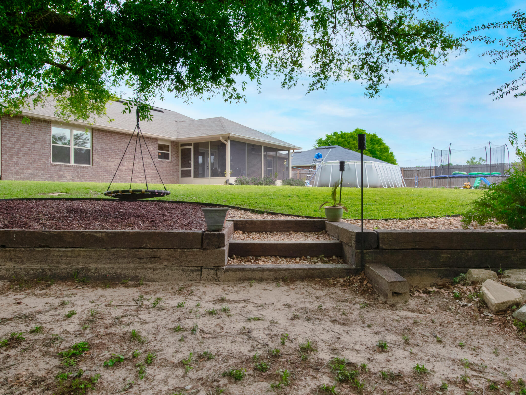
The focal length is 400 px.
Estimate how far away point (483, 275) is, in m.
3.86
